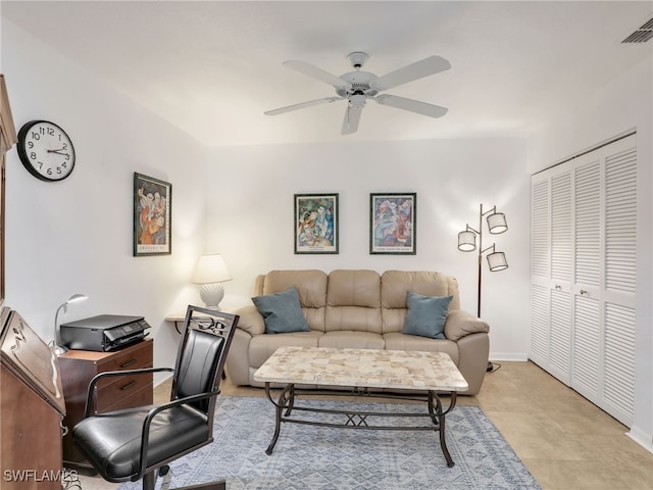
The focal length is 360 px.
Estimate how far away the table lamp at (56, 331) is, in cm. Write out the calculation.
Edges: (79, 293), (55, 354)
True span ≈ 39.1 cm
Span in pixels = sqrt((79 - 55)^2 + (354 - 293)^2) = 66 px
Depth = focal length * true span / span in pixels = 360 * 39.1 / 66 = 213.3 cm
